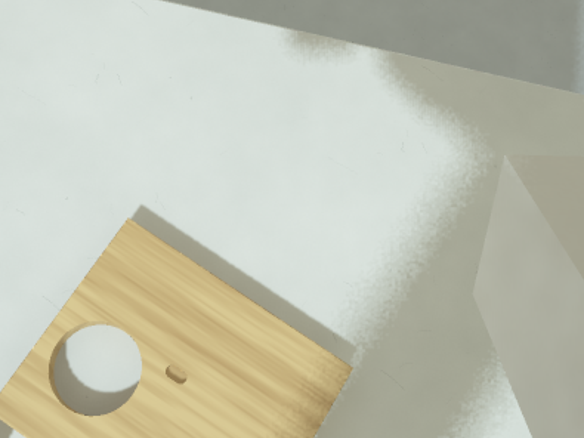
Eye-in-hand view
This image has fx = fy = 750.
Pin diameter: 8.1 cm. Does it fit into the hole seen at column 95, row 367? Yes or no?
no

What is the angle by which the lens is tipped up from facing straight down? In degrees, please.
17°

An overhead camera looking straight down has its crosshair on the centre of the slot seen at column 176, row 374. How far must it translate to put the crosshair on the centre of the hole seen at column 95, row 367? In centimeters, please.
3.6 cm

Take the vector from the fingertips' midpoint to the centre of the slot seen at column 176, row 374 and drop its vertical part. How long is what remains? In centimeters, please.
1.1 cm

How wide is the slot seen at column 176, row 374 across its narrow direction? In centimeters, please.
0.6 cm

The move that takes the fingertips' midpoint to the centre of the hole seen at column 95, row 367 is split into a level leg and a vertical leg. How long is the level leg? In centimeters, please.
4.3 cm

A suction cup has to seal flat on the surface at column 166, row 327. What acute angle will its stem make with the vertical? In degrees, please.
0°

